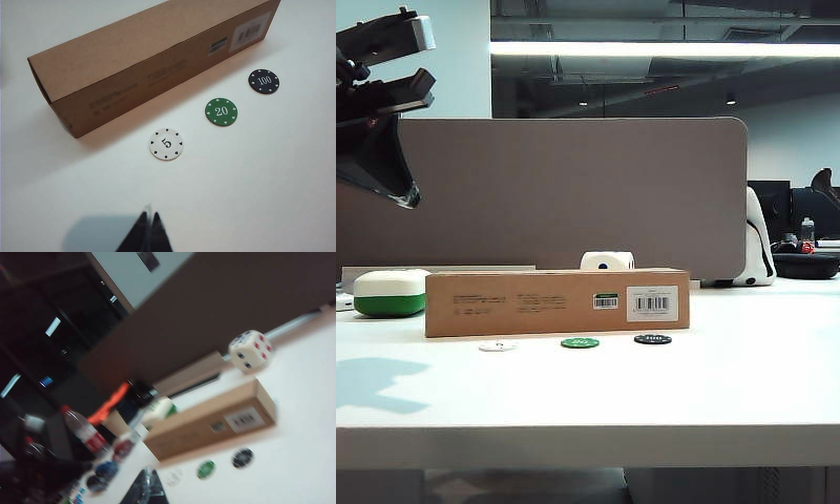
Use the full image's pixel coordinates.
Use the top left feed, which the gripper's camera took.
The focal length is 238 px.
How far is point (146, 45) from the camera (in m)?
0.243
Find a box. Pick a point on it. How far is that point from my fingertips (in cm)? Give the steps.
Where the fingertips would meet: at (149, 222), depth ~ 9.5 cm
Box: at (147, 58), depth ~ 23.5 cm
Forward = object depth - fingertip depth = 23.5 - 9.5 = 14.0 cm
Right of the fingertips ~ -1.6 cm
Down from the fingertips ~ -10.5 cm
Total distance = sqrt(forward**2 + right**2 + down**2) = sqrt(14.0**2 + (-1.6)**2 + (-10.5)**2) = 17.6 cm
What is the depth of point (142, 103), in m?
0.288
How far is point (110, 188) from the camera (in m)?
0.241
